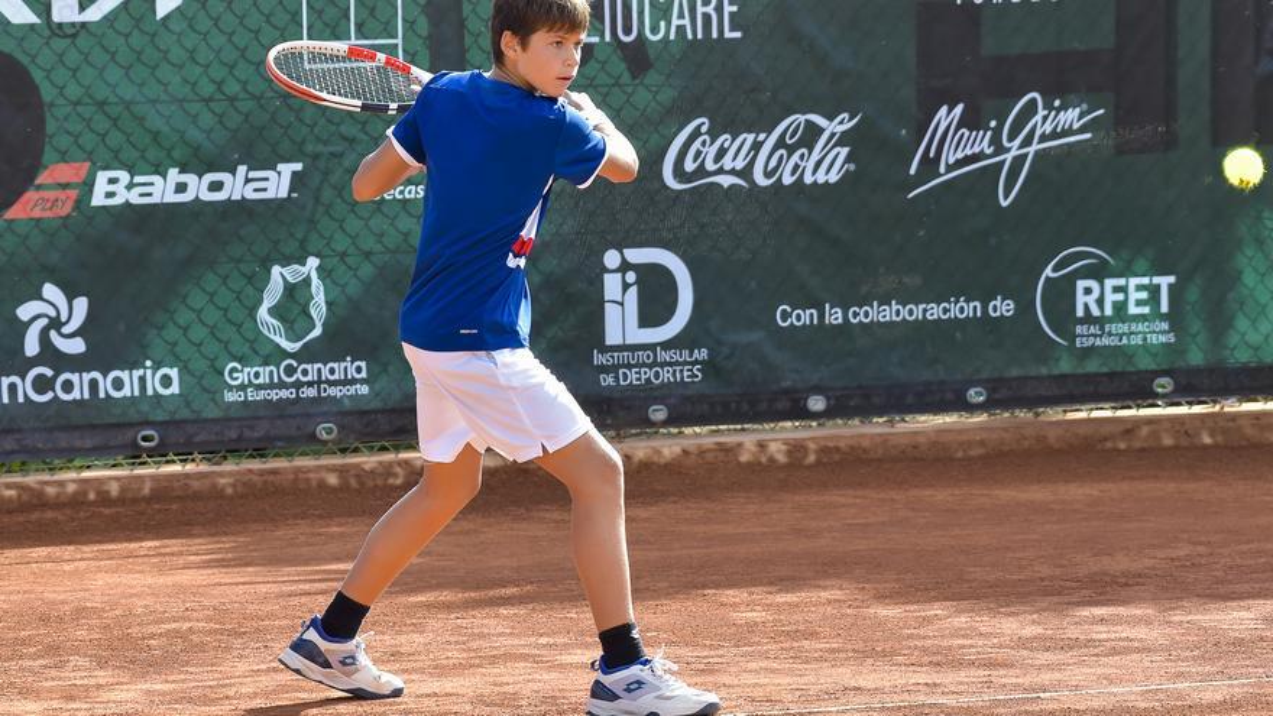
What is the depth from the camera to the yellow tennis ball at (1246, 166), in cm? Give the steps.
Opposite edges: (1245, 146), (1245, 191)
True span parallel to the image plane ≈ 17.8 cm
Span in pixels = 191 − 146 = 45 px
Focal length ≈ 3700 px
Distance = focal length × true span ÷ span in pixels = 3700 × 17.8 ÷ 45 = 1463.6 cm
